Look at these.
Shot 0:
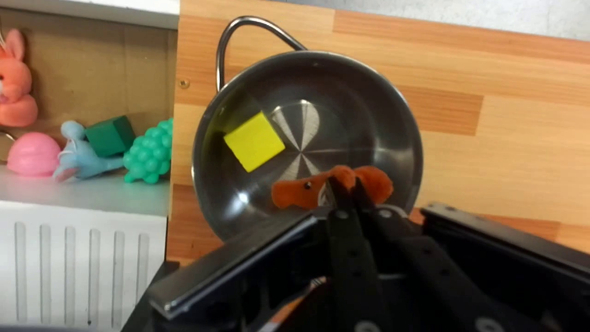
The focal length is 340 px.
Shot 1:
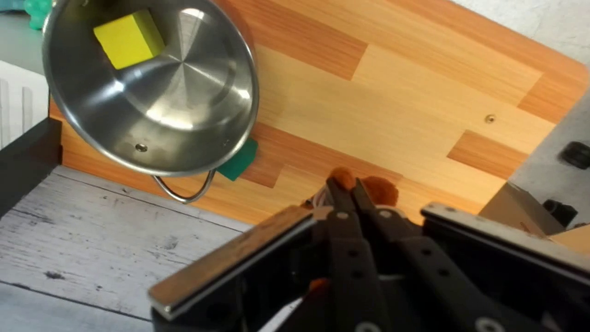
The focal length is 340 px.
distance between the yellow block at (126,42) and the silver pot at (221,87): 7.1 cm
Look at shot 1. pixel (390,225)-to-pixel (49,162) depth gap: 17.5 cm
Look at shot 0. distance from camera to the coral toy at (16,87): 30.1 cm
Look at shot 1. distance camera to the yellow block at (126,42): 23.1 cm
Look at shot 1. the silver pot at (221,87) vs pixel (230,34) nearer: pixel (230,34)
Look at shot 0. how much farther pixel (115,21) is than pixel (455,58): 6.3 cm
